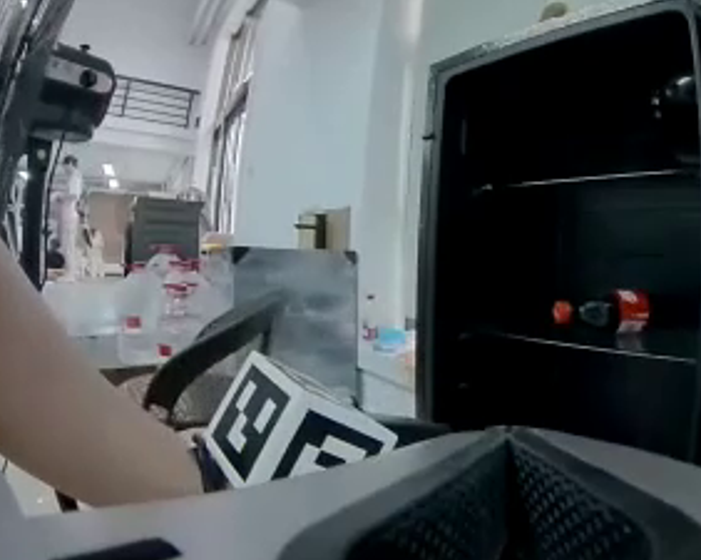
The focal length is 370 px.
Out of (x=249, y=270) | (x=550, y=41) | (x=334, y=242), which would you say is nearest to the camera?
(x=550, y=41)

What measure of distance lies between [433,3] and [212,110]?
665.0cm

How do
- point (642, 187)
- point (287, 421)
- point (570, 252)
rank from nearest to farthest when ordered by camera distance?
point (287, 421)
point (642, 187)
point (570, 252)

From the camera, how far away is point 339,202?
1976mm

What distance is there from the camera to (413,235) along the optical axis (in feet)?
5.749

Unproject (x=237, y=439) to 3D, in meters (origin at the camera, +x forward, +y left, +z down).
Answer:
(0.224, 0.069, 0.090)

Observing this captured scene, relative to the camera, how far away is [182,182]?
782.8 centimetres

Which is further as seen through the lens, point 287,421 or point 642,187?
point 642,187

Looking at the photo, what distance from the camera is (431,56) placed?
1.654m

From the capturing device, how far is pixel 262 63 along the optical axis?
3.540 meters

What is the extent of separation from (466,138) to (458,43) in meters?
1.356

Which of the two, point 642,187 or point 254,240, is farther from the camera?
point 254,240

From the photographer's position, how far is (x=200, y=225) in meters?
3.106

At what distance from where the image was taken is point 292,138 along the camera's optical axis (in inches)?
102.67

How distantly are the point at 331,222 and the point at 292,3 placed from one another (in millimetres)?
2042

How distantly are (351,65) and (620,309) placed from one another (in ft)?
6.496

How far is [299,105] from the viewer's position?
2548mm

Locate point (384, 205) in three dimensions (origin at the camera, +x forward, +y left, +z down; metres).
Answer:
(1.782, -0.147, -0.351)

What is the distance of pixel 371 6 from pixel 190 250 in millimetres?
2152

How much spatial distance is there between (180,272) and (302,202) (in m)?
0.823

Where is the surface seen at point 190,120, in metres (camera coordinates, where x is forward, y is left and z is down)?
(7.672, 3.415, -3.084)

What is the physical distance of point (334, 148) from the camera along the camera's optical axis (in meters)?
2.043

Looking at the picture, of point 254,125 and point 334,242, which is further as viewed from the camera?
point 254,125
